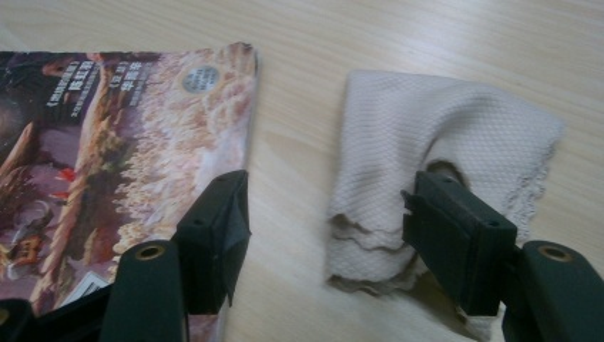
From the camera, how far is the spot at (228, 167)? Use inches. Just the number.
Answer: 6.5
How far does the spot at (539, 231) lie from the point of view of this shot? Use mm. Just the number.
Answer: 151
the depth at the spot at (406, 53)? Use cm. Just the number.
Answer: 21.5
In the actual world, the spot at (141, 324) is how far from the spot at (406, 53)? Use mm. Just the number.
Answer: 221
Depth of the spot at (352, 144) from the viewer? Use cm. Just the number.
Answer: 16.3
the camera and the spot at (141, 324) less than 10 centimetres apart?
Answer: yes
